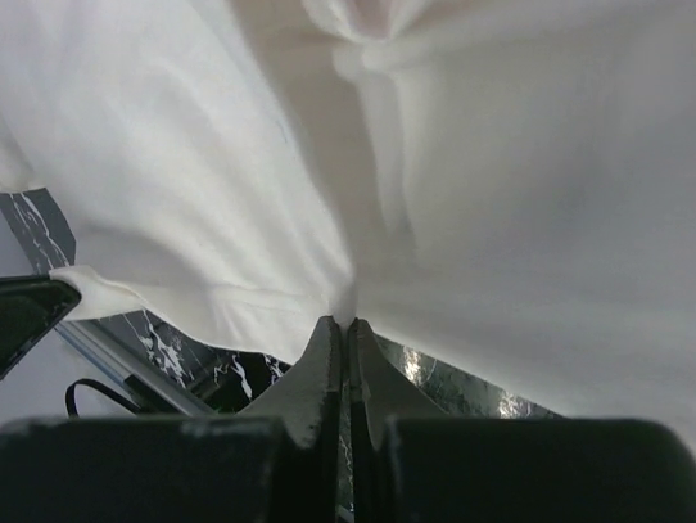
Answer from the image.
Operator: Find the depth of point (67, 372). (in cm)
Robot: 65.7 centimetres
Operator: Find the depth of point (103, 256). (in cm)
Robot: 24.2 centimetres
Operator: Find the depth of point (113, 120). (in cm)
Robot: 20.2 centimetres
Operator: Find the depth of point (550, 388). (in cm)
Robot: 13.5 centimetres
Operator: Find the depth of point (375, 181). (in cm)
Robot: 14.0 centimetres
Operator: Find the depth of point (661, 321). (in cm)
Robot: 10.7 centimetres
